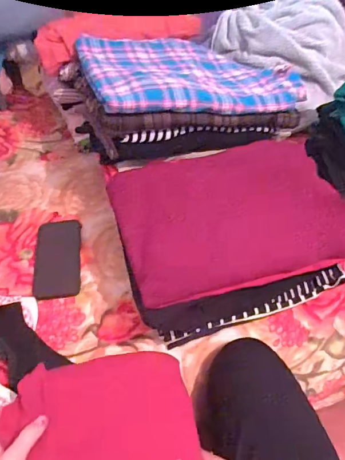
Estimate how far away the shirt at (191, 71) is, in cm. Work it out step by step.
Edge pixels: (81, 72), (302, 79)
Physical size: about 39.6 cm
Size in pixels = sqrt((302 - 81)^2 + (79 - 72)^2) = 221 px
Focal length: about 400 px
Depth = focal length * physical size / size in pixels = 400 * 39.6 / 221 = 71.7 cm
